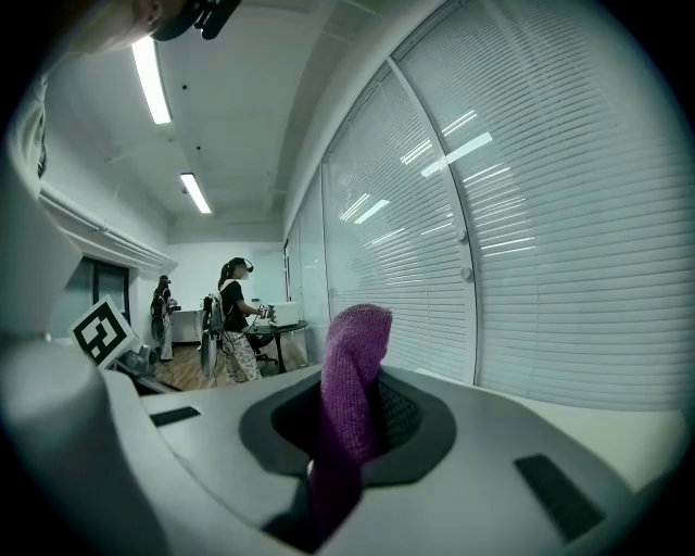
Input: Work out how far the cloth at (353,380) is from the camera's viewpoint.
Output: 0.071 meters
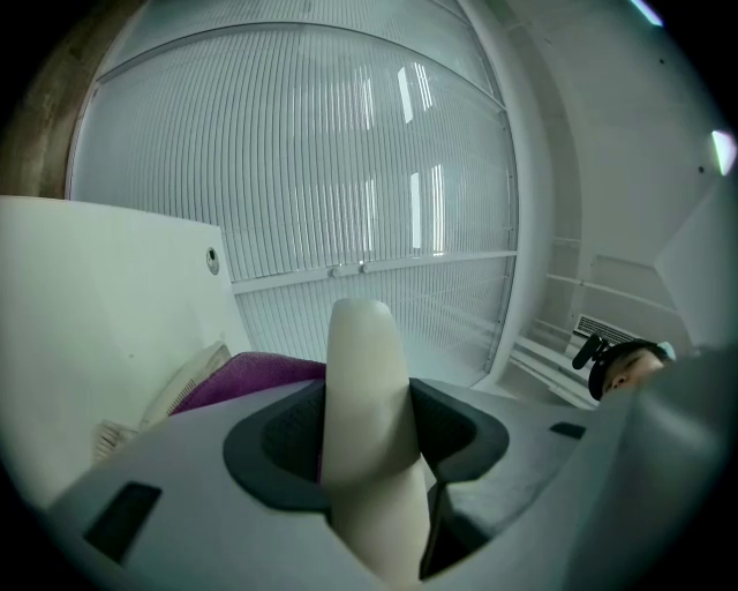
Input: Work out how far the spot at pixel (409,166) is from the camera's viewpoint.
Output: 0.588 meters
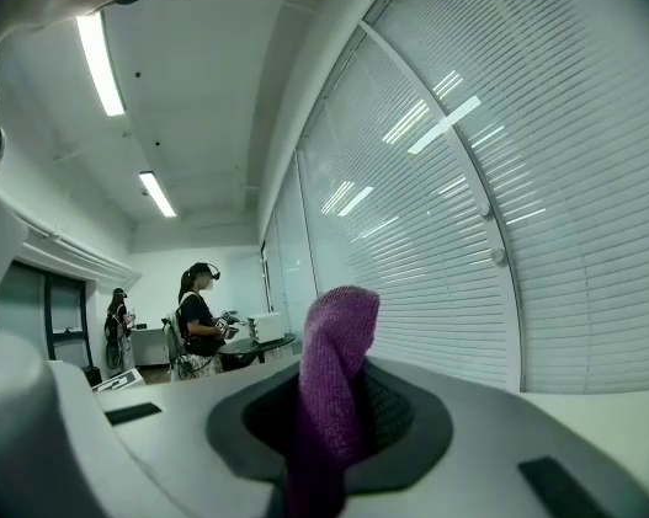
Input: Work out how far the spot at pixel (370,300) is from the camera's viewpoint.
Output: 0.094 meters
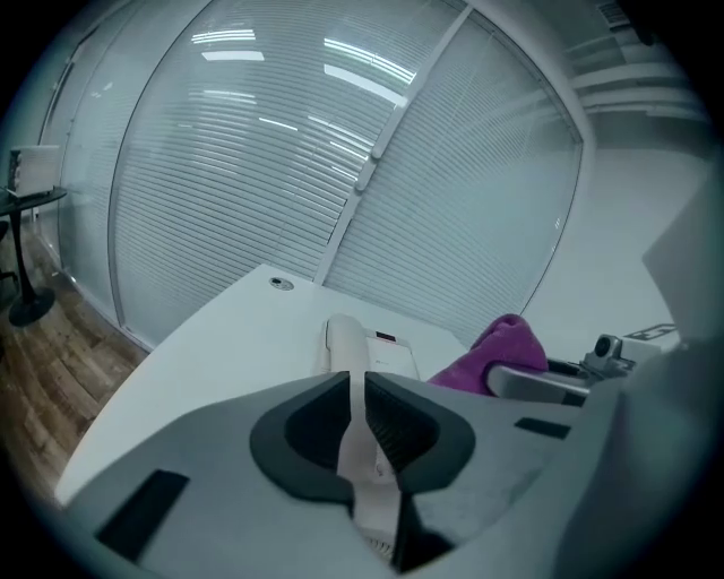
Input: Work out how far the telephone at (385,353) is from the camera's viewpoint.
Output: 0.258 meters
